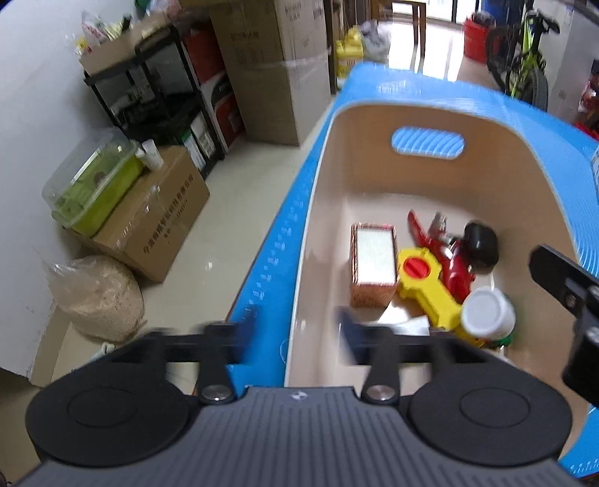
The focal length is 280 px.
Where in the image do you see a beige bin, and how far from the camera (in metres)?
[374,112], 0.246 metres

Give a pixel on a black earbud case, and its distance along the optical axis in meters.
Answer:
(481, 244), 0.242 meters

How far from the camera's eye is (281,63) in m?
0.76

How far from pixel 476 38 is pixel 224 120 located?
5.806 feet

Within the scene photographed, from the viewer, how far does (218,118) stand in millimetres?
978

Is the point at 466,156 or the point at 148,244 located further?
the point at 148,244

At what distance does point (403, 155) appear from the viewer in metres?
0.28

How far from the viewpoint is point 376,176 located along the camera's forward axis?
12.00 inches

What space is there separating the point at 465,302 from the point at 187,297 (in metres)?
0.77

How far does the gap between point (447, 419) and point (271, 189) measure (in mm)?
964

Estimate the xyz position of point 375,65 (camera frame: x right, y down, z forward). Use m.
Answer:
(0.165, -0.395, 0.508)

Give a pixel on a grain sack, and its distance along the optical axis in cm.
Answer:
[97, 296], 64.8 cm

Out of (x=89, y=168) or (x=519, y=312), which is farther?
(x=89, y=168)

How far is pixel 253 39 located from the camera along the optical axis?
27.35 inches

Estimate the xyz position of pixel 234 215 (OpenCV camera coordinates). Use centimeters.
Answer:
(-22.3, -10.2, 92.5)

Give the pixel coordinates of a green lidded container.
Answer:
(94, 180)

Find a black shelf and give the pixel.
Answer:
(157, 86)

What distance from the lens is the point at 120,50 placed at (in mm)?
512

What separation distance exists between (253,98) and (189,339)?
1.03 m

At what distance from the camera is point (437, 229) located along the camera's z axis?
0.27 m

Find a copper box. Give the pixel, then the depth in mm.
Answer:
[374, 259], 216 mm

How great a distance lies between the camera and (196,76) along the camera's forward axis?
78.6 centimetres

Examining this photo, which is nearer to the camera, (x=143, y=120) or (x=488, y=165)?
(x=488, y=165)
